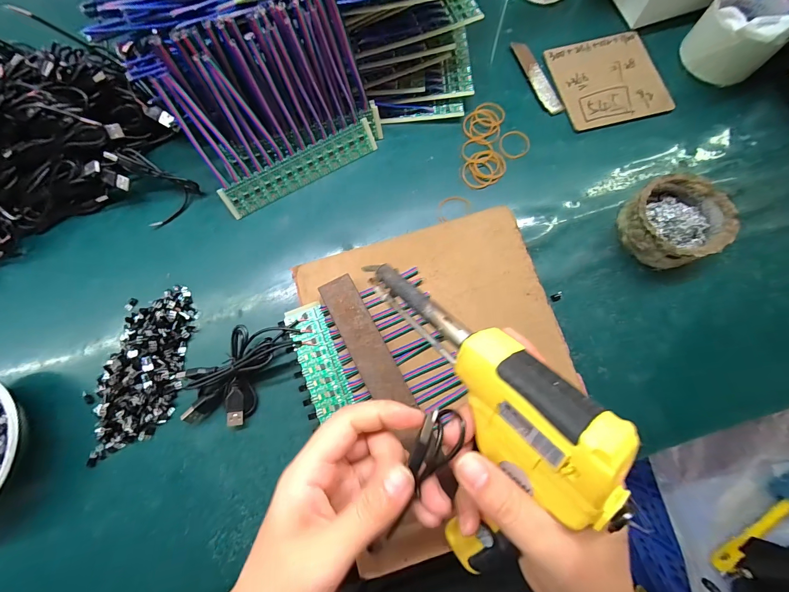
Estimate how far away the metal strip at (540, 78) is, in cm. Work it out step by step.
Edge pixels: (516, 42), (557, 114)
Actual size ≈ 9.3 cm
Size in the image = √((557 - 516)² + (114 - 42)²) = 83 px
Focal length ≈ 340 px
Distance = focal length × actual size / size in the image = 340 × 9.3 / 83 = 38.1 cm
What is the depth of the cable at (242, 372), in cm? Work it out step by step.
Edge pixels: (181, 419), (295, 324)
Actual size ≈ 13.1 cm
Size in the image = √((295 - 181)² + (419 - 324)²) = 148 px
Distance = focal length × actual size / size in the image = 340 × 13.1 / 148 = 30.1 cm
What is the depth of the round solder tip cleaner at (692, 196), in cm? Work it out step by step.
Edge pixels: (616, 221), (739, 221)
Actual size ≈ 11.6 cm
Size in the image = 739 - 616 = 123 px
Distance = focal length × actual size / size in the image = 340 × 11.6 / 123 = 32.1 cm
